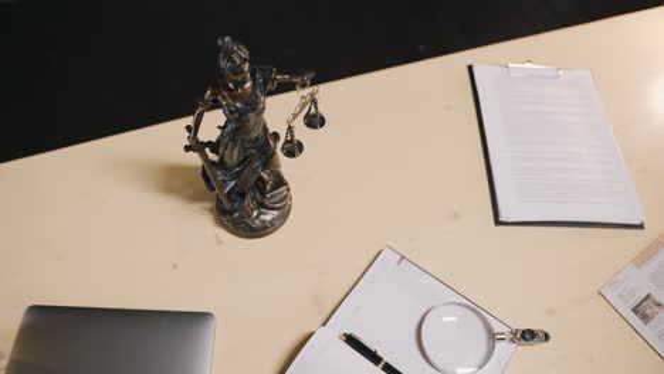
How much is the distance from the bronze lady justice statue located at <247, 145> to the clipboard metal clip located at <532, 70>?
0.6 metres
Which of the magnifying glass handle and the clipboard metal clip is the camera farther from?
the clipboard metal clip
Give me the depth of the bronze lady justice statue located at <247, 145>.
1.2 metres
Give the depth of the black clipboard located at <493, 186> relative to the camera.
1.3 metres
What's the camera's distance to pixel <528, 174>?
1.3 metres
